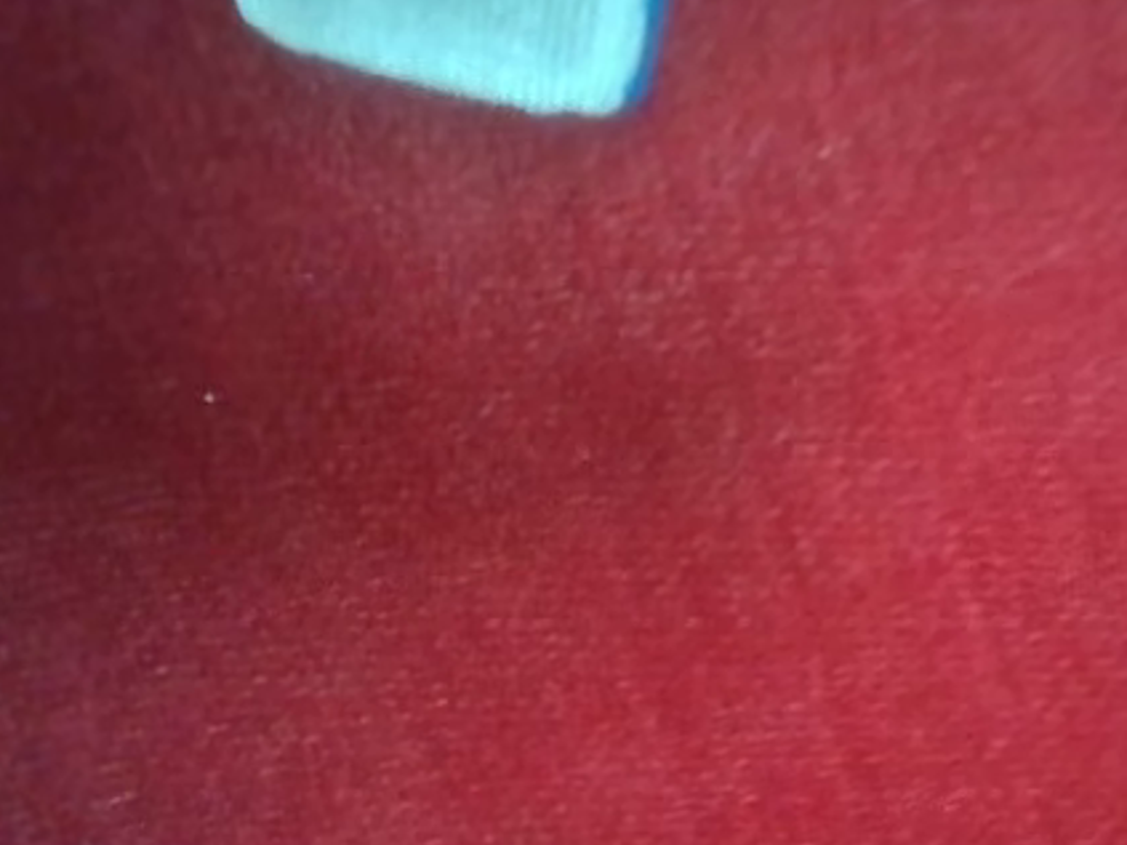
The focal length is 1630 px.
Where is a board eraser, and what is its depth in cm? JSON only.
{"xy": [547, 27], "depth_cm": 21.9}
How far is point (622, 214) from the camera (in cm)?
25.0
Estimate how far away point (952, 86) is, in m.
0.242
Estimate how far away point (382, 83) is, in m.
0.248
